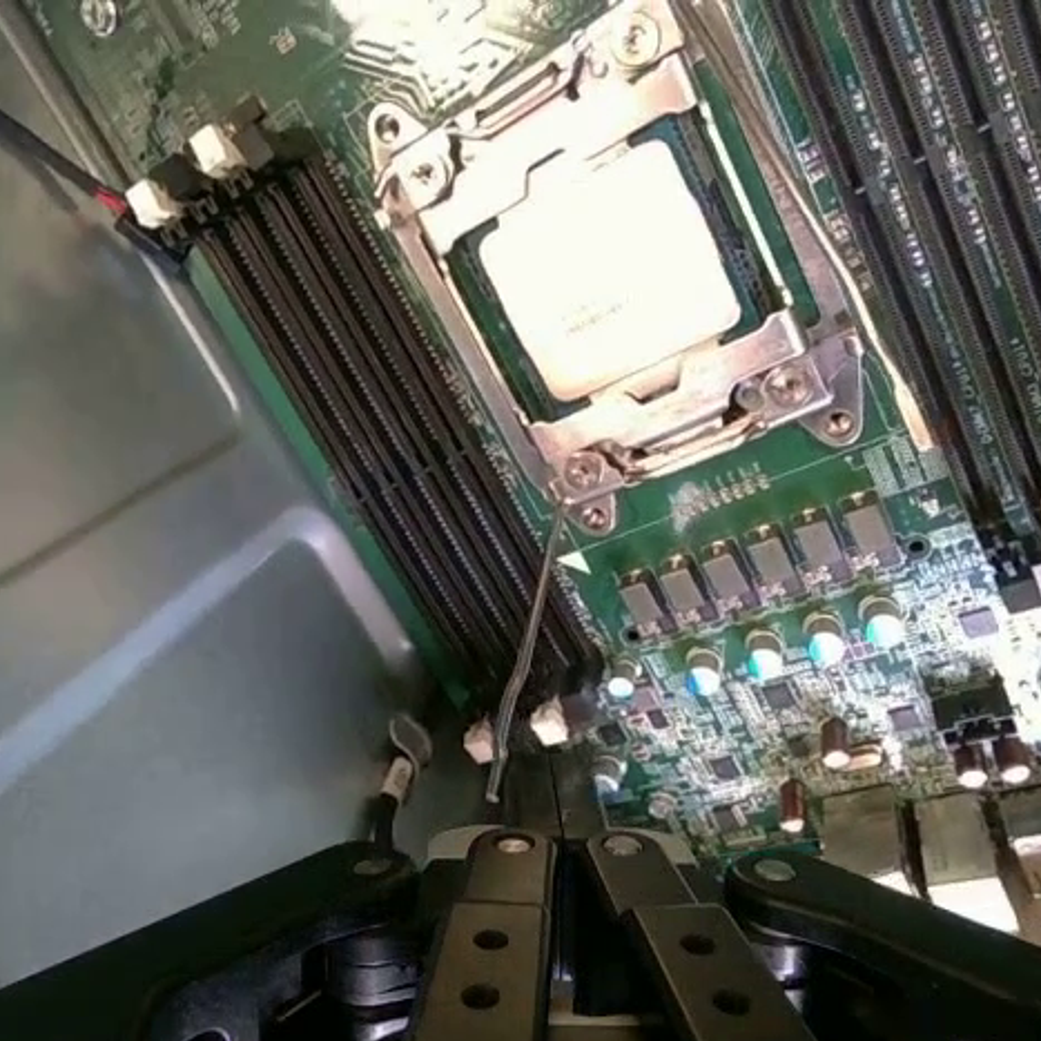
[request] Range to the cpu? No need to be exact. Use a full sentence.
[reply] The cpu appears at a camera distance of 172 mm.
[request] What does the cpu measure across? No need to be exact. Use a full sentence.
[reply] From the image, the width of the cpu is estimated at 42 mm.
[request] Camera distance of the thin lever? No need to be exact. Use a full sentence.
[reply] From where the picture was taken, the thin lever is about 213 mm away.
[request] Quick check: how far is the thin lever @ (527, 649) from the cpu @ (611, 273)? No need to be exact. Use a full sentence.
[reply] distance from the thin lever to the cpu is roughly 90 mm
